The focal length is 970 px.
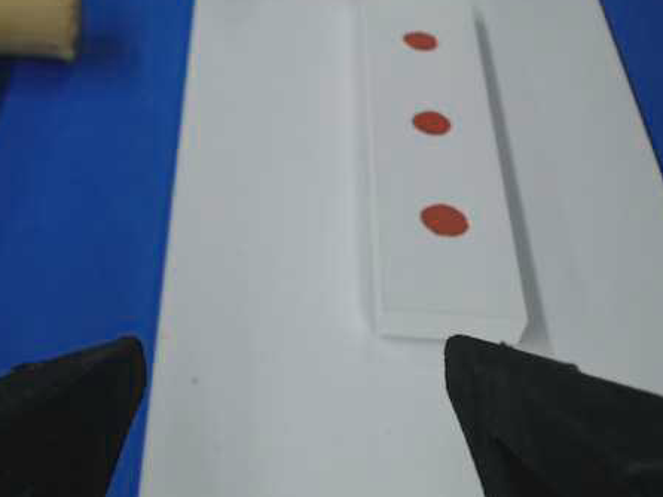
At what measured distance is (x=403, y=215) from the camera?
1.288 feet

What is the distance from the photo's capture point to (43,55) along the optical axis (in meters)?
0.46

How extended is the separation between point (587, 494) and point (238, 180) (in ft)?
1.09

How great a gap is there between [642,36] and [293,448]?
32.3 centimetres

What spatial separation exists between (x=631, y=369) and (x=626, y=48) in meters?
0.22

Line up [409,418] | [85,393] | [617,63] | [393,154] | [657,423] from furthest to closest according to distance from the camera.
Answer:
[617,63]
[393,154]
[409,418]
[85,393]
[657,423]

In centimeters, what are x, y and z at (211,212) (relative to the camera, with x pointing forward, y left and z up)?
(40.5, 5.0, 1.5)

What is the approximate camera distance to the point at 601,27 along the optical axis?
20.85 inches

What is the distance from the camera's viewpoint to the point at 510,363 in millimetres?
131

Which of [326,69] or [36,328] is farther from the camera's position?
[326,69]

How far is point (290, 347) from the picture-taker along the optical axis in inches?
14.25

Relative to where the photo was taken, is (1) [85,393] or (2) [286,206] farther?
(2) [286,206]

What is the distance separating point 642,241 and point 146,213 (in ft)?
0.70

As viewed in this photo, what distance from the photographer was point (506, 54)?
1.652ft

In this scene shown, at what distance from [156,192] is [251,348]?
3.60 inches

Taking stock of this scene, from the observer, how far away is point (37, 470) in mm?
111

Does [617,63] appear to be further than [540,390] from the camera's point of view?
Yes

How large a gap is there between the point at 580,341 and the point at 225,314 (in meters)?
0.14

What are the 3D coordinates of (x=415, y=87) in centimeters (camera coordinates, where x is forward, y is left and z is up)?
(44.5, -3.8, 7.3)

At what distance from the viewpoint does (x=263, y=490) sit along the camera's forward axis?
320 mm

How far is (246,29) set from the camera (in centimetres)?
49.0

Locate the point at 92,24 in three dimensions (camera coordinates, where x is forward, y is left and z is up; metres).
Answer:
(0.485, 0.118, 0.111)

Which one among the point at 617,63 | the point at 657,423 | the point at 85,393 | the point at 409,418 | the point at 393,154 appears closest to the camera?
the point at 657,423
